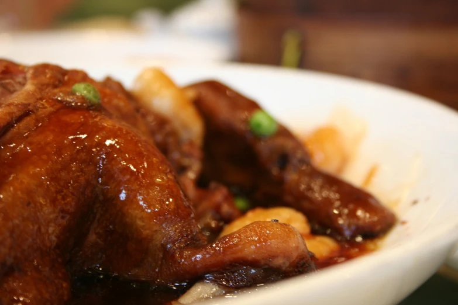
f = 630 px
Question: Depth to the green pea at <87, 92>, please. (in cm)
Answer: Around 18.3 cm.

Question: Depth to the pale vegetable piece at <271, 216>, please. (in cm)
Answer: Around 21.3 cm.

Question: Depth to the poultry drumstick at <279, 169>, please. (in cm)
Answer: Around 24.0 cm.

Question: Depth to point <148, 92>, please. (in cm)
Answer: Around 23.5 cm.

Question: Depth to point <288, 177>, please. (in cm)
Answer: Around 23.4 cm.

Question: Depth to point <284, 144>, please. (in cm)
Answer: Around 23.8 cm.

